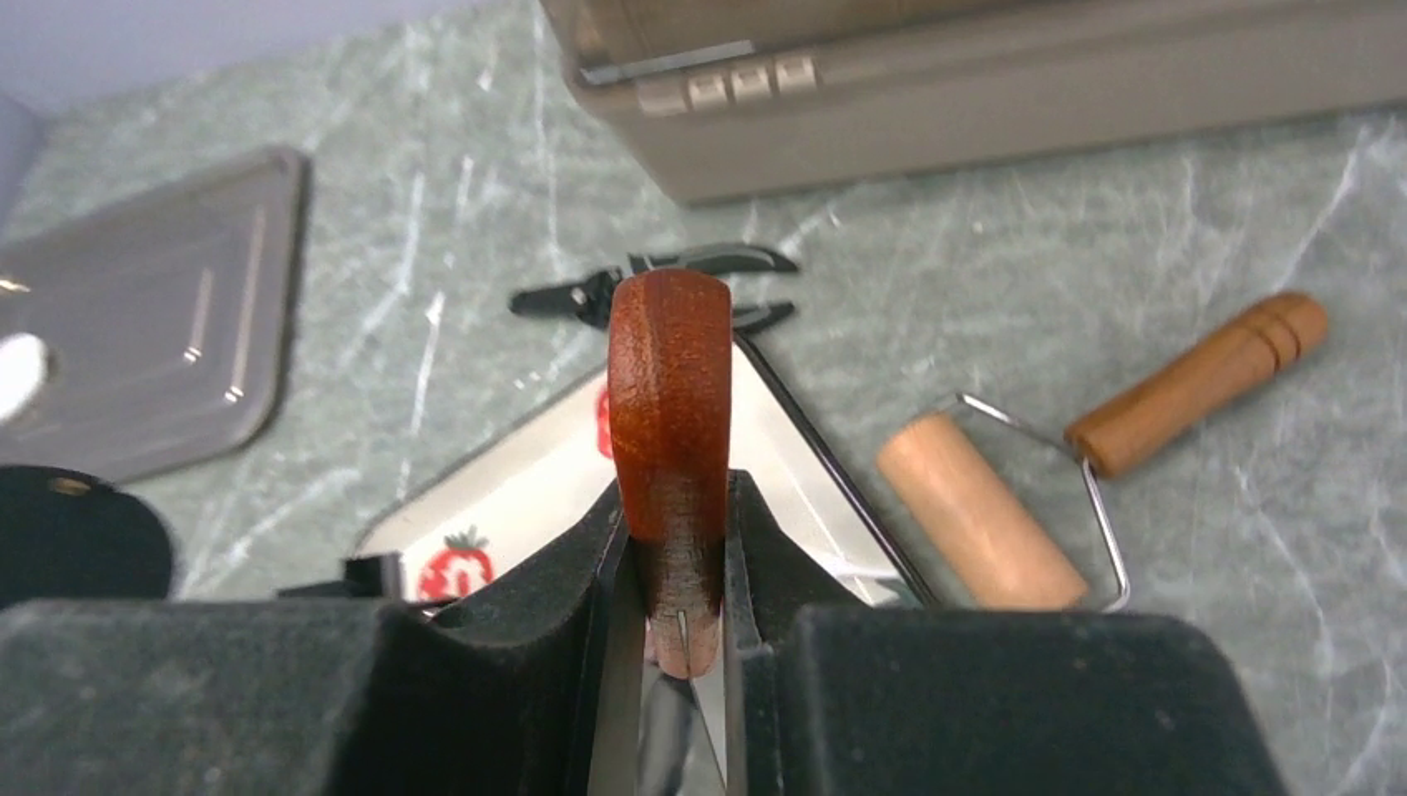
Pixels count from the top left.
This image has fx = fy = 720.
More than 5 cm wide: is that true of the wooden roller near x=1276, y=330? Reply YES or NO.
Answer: NO.
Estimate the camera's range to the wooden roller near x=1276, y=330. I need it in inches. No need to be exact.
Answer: Approximately 12 in.
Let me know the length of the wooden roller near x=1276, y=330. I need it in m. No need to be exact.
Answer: I make the wooden roller near x=1276, y=330 about 0.12 m.
